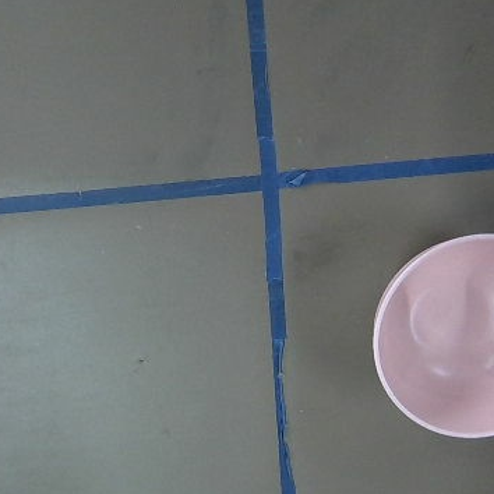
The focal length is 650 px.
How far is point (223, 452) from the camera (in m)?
0.440
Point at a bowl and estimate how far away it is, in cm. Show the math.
Pixel: (480, 335)
Edge pixels: (479, 235), (479, 437)
Size in the image = 437 - 235 = 202 px
Actual size ~ 11.7 cm
Depth = focal length * actual size / size in the image = 650 * 11.7 / 202 = 37.6 cm
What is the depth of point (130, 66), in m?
0.381
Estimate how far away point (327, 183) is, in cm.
39.6
